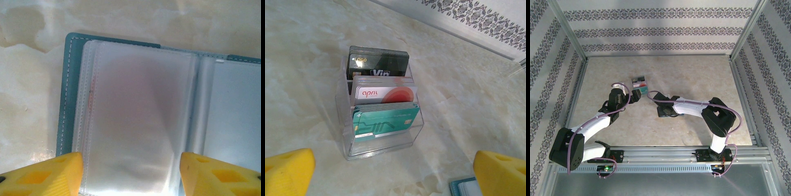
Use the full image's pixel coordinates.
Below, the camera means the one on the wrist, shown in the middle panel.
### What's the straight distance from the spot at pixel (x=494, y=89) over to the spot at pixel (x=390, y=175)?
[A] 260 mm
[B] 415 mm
B

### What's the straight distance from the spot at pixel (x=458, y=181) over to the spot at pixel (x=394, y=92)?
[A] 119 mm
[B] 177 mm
B

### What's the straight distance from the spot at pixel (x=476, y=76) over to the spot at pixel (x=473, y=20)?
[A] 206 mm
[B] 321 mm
A

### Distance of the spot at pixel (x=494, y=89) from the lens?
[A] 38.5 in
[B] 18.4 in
B

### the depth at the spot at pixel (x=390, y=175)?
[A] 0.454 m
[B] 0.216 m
B

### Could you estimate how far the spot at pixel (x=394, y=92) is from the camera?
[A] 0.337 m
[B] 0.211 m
B

